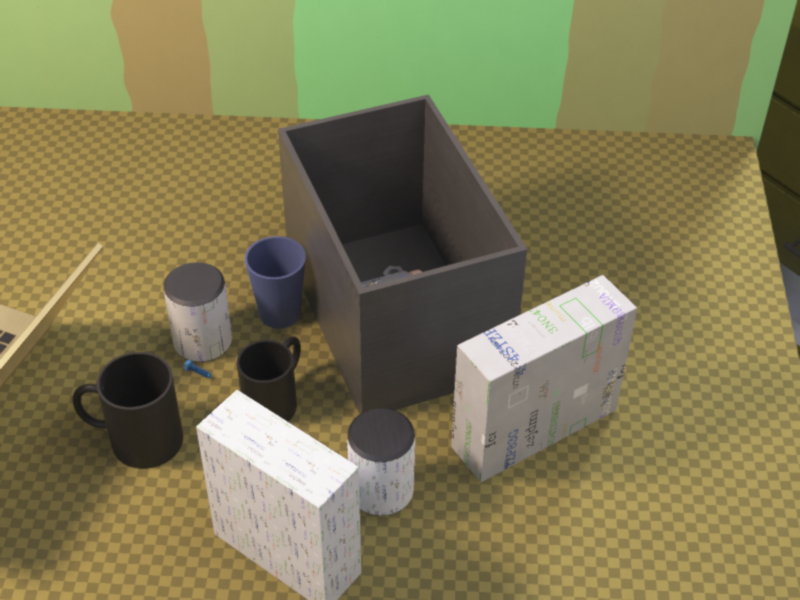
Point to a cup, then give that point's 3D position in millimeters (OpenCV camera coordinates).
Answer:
[277, 291], at (-151, -11, 1613)

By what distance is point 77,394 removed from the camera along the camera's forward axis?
1.490 metres

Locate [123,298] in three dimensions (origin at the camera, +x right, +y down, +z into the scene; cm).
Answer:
(-36.2, -0.2, 171.0)

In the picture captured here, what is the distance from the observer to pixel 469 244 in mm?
1633

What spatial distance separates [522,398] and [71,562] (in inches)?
20.80

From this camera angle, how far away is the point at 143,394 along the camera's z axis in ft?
5.087

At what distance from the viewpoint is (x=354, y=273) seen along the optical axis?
1.436 metres

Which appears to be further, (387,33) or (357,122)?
(387,33)

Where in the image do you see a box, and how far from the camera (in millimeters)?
[540, 376], 1432 millimeters

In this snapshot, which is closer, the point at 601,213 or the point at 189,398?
the point at 189,398

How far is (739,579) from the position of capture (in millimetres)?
1427

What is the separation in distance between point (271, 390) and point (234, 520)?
6.93 inches

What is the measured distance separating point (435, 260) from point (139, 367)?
44.7 centimetres

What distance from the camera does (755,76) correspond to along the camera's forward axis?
187.0 cm

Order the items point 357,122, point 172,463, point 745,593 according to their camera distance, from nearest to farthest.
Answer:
point 745,593 < point 172,463 < point 357,122

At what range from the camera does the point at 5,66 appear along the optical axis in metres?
1.928

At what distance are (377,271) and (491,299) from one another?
0.278m

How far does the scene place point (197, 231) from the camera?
5.900ft

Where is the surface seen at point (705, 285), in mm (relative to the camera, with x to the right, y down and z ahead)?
(406, -19, 1735)
